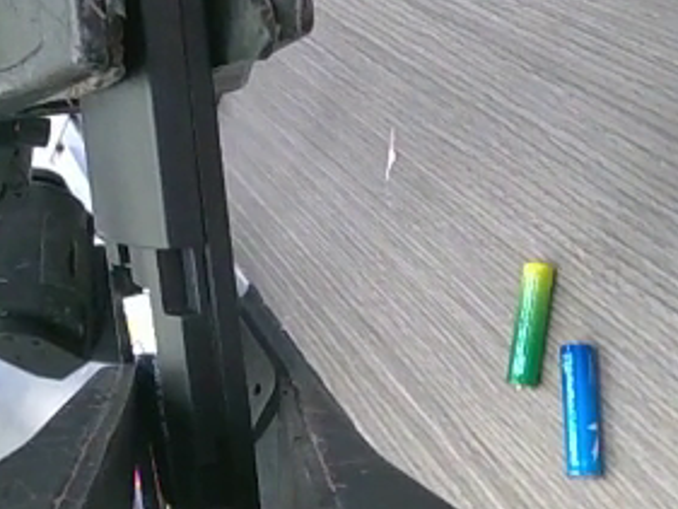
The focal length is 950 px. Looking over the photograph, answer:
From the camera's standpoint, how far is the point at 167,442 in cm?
13.2

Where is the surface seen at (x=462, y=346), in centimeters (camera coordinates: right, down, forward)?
(4.6, 3.5, 36.6)

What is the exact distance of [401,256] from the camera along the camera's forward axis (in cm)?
40.4

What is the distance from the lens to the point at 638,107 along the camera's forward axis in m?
0.327

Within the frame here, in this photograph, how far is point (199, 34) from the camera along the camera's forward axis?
116 millimetres

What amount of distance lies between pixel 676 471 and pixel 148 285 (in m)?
0.212

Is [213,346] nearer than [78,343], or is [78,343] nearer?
[213,346]

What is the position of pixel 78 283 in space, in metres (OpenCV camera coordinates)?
(-0.124, 0.014, 0.437)

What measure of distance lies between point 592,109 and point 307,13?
9.76 inches

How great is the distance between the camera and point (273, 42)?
0.111 meters

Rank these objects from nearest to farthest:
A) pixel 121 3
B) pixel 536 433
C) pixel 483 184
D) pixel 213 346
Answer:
pixel 121 3
pixel 213 346
pixel 536 433
pixel 483 184

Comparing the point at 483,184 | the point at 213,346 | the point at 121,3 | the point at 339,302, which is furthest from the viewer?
the point at 339,302

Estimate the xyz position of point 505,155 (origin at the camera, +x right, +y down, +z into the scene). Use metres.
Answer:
(0.062, -0.037, 0.371)

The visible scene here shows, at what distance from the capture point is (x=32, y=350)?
0.432m

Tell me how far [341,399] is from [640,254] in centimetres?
15.2

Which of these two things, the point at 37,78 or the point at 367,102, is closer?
the point at 37,78

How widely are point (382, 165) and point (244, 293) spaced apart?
4.42 inches

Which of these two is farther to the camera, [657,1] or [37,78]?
[657,1]

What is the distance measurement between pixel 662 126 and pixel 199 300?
0.236 metres

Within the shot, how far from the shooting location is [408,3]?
0.437 m

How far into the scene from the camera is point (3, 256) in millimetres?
414

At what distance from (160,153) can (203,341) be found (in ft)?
0.084

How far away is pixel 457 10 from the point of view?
41.1 cm
